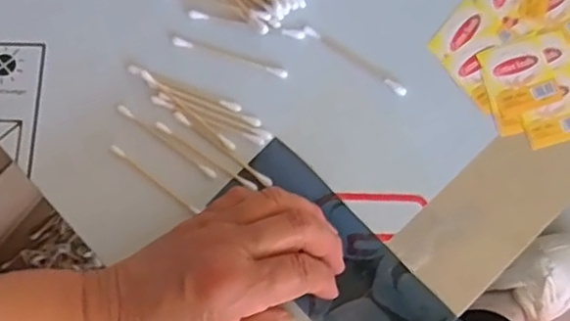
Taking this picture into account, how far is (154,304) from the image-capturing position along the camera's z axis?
28.4cm

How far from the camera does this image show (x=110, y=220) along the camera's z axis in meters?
0.35

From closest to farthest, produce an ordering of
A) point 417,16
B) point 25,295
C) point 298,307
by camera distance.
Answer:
point 25,295 → point 298,307 → point 417,16

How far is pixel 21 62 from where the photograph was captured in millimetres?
369

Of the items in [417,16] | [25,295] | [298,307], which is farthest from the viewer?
[417,16]

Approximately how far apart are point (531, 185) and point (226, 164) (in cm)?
18.1

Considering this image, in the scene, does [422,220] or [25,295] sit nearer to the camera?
[25,295]

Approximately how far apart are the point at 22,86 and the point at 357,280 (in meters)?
0.23

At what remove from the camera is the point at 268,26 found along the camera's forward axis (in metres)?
0.37

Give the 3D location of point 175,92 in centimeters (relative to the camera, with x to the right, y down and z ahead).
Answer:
(-6.6, -4.1, 36.4)

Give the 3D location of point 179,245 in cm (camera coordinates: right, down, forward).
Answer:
(-5.4, 4.3, 30.8)

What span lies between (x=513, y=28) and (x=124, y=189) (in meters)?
0.26

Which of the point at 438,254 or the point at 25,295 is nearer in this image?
the point at 25,295

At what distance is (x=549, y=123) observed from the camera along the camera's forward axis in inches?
14.31

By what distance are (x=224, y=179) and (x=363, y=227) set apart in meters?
0.09

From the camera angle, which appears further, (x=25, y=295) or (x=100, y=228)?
(x=100, y=228)

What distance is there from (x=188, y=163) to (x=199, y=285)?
3.83 inches

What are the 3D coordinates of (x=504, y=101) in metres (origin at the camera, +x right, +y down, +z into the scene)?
(0.133, -0.036, 0.366)

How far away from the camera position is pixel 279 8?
36.2 cm

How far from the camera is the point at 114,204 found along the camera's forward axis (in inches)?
13.78

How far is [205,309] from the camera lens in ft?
0.92

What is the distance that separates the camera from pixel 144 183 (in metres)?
0.35

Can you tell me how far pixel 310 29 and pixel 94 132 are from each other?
14.5 centimetres
